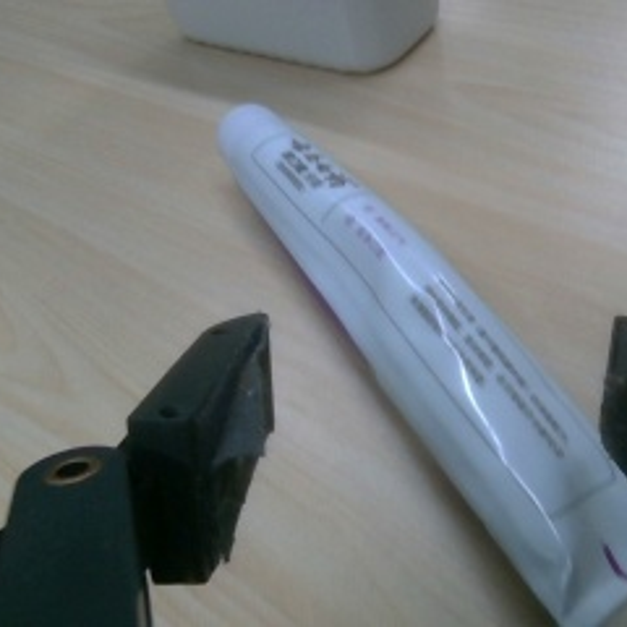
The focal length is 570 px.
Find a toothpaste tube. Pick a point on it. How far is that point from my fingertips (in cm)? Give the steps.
Where the fingertips would meet: pixel (430, 346), depth ≈ 11.2 cm
Toothpaste tube: pixel (502, 429), depth ≈ 12.1 cm
Forward = object depth - fingertip depth = 12.1 - 11.2 = 0.9 cm
Right of the fingertips ≈ 1.6 cm
Down from the fingertips ≈ 1.8 cm
Straight-line distance = √(forward² + right² + down²) = √(0.9² + 1.6² + 1.8²) = 2.6 cm
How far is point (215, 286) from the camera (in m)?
0.196
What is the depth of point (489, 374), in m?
0.128
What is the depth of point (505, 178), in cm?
20.9
